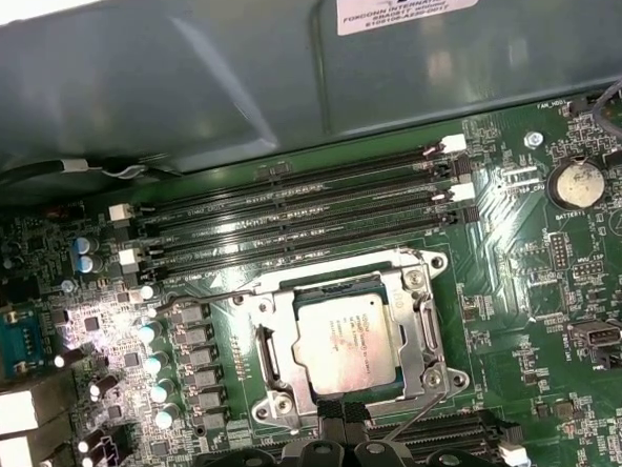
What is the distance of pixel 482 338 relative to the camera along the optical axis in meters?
0.191

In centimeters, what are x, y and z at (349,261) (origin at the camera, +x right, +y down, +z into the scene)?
(1.8, 1.3, 19.2)

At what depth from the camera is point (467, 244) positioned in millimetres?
190

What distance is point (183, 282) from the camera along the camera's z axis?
0.199 meters

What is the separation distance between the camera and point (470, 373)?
0.191 m

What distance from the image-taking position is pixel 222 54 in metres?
0.091

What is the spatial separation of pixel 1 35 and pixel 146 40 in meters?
0.023

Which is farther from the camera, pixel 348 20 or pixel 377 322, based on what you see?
pixel 377 322

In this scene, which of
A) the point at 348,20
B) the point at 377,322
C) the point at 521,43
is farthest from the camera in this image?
the point at 377,322

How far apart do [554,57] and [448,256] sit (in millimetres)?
89

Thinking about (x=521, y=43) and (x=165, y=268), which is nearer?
(x=521, y=43)

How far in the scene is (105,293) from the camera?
20.1 centimetres

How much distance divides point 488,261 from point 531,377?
0.057 m

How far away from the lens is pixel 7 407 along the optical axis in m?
0.174

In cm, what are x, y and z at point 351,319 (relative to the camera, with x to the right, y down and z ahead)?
(1.8, 3.8, 18.6)

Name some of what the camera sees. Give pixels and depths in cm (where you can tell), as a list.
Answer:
- small square silvery-grey cpu (346,339): 18.6 cm
- thin wire lever (423,410)
- thin silver frame-shaped cpu cover (423,325): 18.6 cm

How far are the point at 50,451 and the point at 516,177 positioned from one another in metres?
0.248

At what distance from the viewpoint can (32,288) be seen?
7.86 inches
